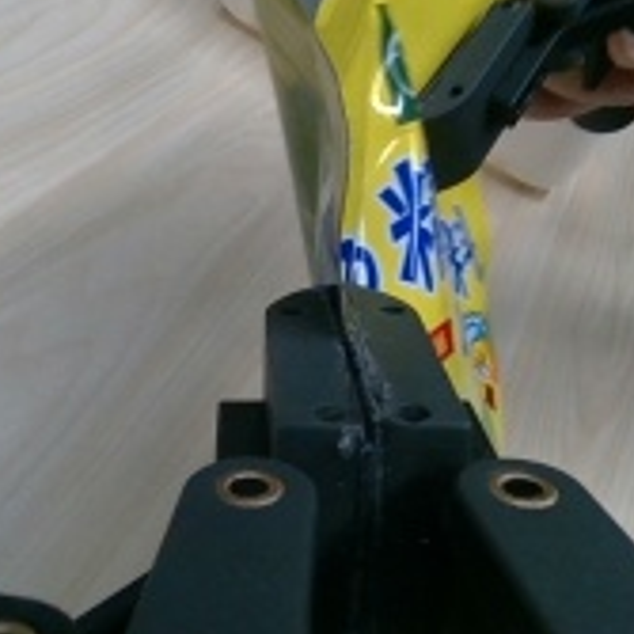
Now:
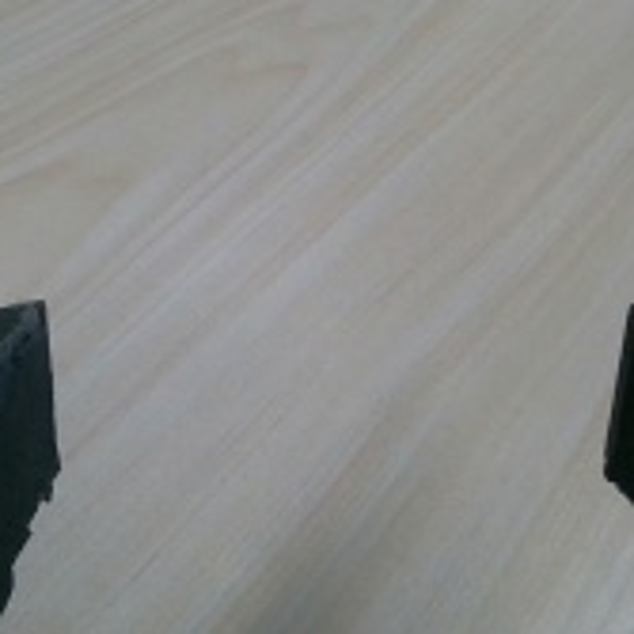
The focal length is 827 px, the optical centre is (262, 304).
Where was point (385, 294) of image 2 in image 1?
hidden
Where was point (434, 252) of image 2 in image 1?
hidden
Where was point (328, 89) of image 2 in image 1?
[115, 365]
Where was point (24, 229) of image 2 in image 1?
out of view
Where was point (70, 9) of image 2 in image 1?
out of view
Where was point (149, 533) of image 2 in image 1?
out of view
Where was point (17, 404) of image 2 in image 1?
on the gripper
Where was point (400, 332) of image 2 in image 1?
out of view
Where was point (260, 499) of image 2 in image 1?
out of view
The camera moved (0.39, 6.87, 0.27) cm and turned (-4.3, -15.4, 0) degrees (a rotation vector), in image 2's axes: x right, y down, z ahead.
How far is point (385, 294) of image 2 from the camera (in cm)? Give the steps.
Same point in image 1: hidden, so can't triangulate
Depth by eye: about 21.5 cm
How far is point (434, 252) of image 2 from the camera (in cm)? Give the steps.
Same point in image 1: hidden, so can't triangulate
Depth by eye: about 22.7 cm
